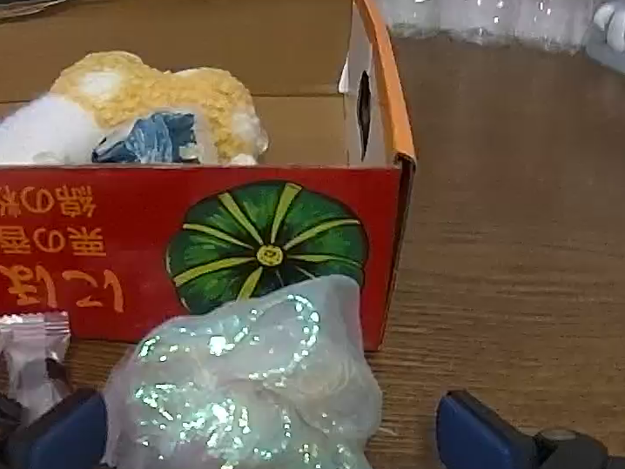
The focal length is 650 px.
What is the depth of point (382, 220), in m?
0.179
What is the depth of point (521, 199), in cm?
29.6
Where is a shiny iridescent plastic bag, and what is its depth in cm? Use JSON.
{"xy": [241, 410], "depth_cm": 13.0}
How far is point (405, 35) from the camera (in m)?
0.516
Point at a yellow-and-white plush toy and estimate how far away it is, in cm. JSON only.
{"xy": [101, 91], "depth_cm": 26.7}
